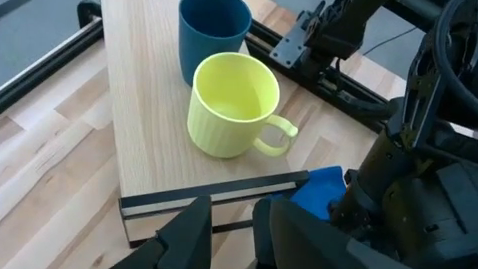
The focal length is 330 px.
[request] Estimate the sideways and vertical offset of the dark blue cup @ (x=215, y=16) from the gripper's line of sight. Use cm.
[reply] left 0.8, up 7.7
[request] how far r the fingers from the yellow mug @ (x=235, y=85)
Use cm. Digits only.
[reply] 27.0
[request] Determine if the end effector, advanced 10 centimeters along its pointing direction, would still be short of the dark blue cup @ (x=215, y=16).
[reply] yes
